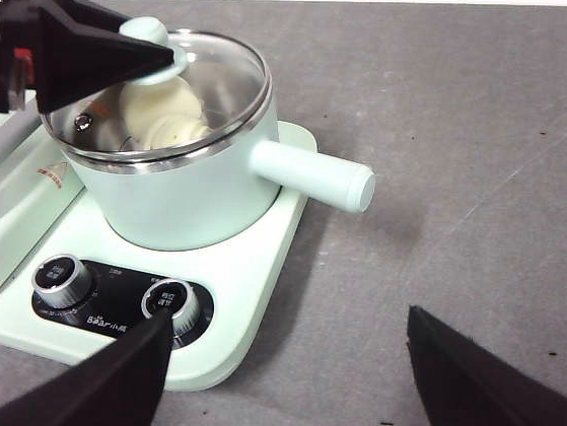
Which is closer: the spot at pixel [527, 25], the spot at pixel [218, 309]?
the spot at pixel [218, 309]
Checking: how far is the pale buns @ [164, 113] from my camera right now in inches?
~13.6 in
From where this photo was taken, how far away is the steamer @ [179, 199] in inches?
~11.9 in
